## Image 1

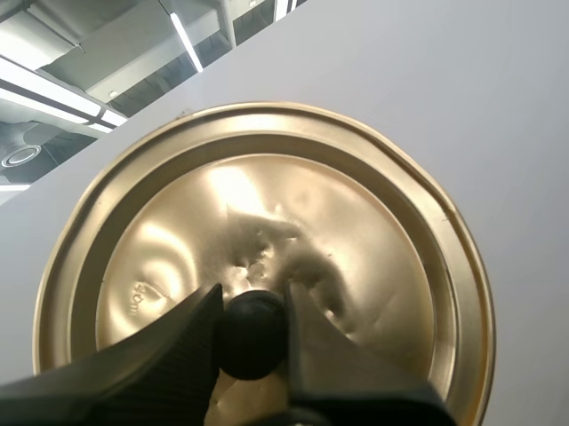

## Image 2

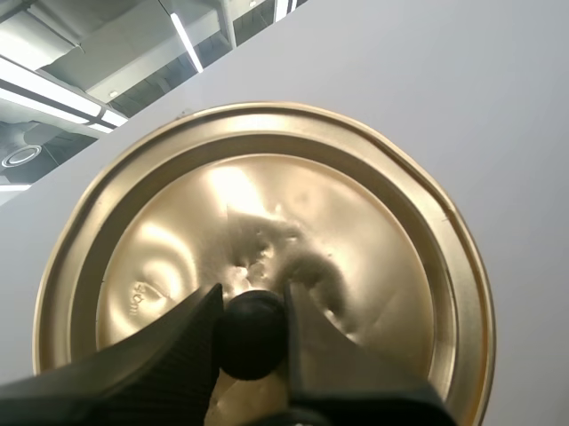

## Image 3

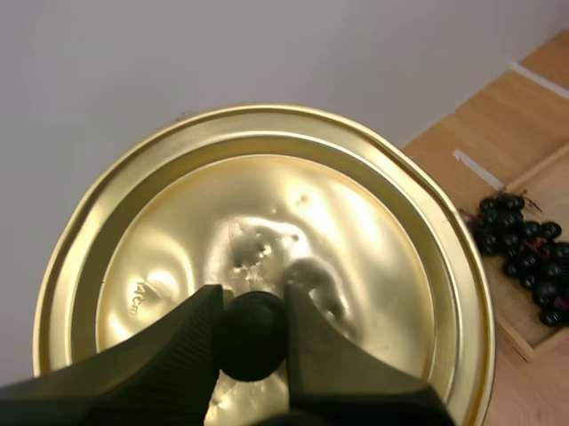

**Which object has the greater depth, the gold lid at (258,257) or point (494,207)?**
Point (494,207).

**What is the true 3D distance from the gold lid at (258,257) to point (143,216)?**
5.3 cm.

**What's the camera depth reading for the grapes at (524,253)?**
37.3 cm.

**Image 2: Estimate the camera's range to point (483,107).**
37.8 cm.

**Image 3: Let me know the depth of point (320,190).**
14.4 cm.

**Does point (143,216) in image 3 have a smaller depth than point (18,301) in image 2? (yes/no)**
Yes.

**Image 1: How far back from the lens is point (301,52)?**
40.3 cm.

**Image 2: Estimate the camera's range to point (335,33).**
40.7 cm.

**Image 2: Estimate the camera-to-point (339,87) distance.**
39.2 cm.

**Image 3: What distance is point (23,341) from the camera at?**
41.2 cm.

